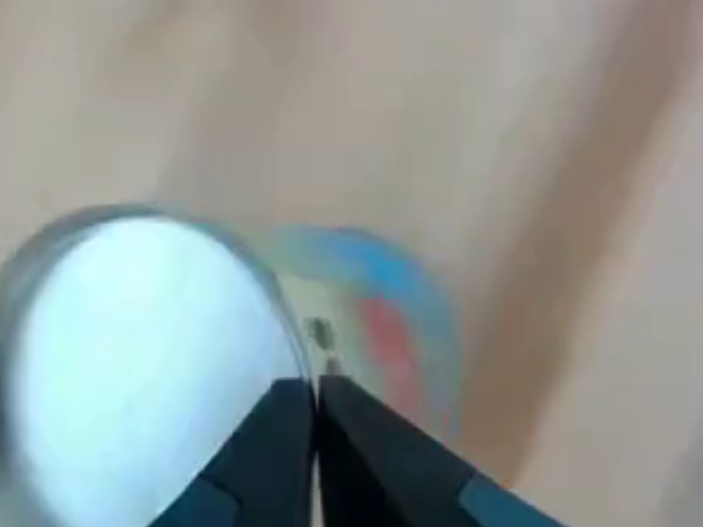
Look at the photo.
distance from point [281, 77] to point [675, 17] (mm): 114
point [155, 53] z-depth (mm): 219
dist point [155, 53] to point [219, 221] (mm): 52
